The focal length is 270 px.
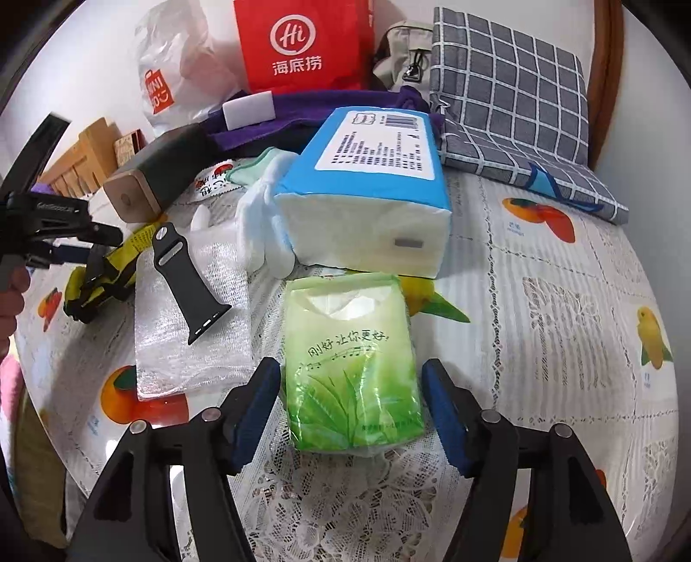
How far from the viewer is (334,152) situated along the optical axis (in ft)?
0.47

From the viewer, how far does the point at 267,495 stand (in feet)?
0.29

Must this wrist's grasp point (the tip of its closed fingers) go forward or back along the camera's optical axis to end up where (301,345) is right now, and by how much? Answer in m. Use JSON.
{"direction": "back", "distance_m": 0.020}

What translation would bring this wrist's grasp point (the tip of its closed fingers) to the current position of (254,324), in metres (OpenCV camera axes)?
(-0.055, -0.020, 0.013)

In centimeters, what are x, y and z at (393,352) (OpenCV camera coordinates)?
(1.7, 2.4, 10.6)

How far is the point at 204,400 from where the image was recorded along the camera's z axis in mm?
116

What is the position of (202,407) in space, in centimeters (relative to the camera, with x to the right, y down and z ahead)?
(-7.7, 5.9, 11.4)

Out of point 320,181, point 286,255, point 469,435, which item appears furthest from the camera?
point 286,255

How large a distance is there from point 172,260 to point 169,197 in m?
0.15

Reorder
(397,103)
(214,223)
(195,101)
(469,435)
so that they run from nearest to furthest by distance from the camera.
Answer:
(469,435), (214,223), (397,103), (195,101)

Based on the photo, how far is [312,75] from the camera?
34.5 cm

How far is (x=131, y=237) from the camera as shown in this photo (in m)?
0.21

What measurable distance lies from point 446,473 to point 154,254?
0.21 meters

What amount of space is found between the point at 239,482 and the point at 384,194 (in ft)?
0.49

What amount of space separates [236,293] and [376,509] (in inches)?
5.19

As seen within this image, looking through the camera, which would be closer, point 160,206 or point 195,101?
point 160,206

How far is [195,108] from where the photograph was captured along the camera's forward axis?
36.1 centimetres

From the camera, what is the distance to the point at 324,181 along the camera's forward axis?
0.12 m

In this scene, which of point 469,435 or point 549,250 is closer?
point 469,435

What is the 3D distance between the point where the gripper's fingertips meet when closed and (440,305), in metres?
0.06

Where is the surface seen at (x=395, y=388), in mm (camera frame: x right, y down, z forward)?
(17, 37, 99)

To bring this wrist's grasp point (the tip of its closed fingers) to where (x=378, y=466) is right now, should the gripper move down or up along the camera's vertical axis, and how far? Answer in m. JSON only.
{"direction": "down", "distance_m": 0.038}

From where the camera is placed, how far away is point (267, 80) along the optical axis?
1.198ft

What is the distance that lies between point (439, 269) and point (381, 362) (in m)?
0.08

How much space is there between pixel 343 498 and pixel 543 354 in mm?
130

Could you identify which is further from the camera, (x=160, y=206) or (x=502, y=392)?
(x=160, y=206)

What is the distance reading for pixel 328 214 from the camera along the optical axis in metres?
0.13
